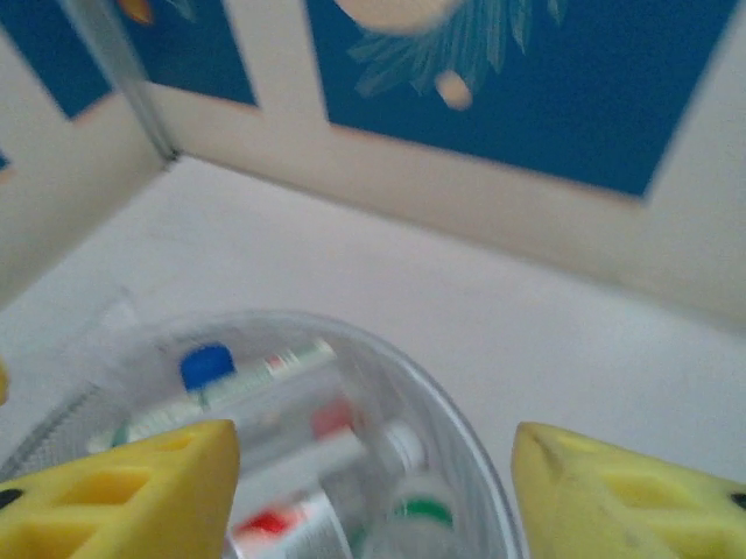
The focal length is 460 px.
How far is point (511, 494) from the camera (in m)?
0.450
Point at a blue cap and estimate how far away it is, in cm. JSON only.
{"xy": [205, 363], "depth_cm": 26.3}
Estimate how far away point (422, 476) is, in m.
0.233
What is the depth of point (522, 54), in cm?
44.7
